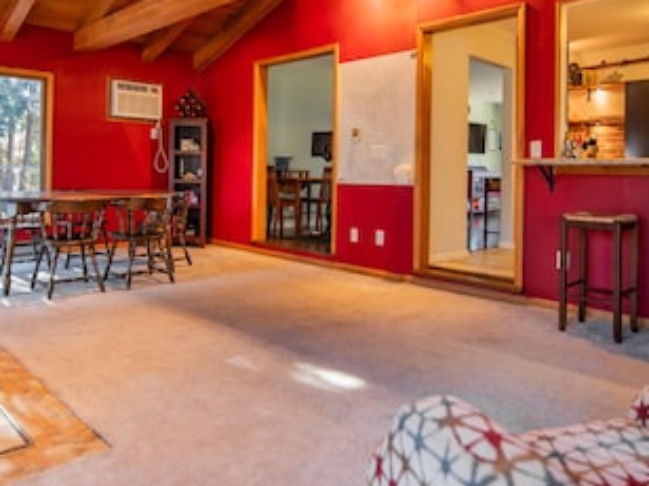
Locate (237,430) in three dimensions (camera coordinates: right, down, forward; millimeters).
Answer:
(-339, 690, 2141)

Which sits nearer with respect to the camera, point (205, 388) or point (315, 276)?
point (205, 388)

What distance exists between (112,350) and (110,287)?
5.54 feet

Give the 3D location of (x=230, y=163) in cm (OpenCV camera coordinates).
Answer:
(-123, -106, 690)

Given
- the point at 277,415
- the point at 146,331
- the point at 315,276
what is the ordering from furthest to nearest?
the point at 315,276 > the point at 146,331 > the point at 277,415

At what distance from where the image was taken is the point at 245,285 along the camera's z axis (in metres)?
4.73

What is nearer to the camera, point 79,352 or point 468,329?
point 79,352

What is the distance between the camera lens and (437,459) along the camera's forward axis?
0.87 m

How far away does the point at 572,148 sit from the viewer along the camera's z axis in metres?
3.95

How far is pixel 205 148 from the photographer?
6.73 m

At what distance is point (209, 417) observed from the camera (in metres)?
2.23

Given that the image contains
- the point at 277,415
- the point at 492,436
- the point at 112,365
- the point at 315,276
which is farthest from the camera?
the point at 315,276

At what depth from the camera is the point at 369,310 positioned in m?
4.01

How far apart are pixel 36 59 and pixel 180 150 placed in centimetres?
193

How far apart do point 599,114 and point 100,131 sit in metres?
6.08

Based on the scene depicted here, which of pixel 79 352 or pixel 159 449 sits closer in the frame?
pixel 159 449

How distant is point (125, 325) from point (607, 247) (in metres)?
3.27

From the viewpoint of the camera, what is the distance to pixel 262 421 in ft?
7.26

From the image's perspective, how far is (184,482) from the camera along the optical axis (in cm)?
179

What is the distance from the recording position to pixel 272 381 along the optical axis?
2613mm

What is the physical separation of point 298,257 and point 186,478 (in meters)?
4.32

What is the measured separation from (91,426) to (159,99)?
5.57 m

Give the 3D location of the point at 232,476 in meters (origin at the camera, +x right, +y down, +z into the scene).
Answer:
(-0.30, 0.73, 1.83)
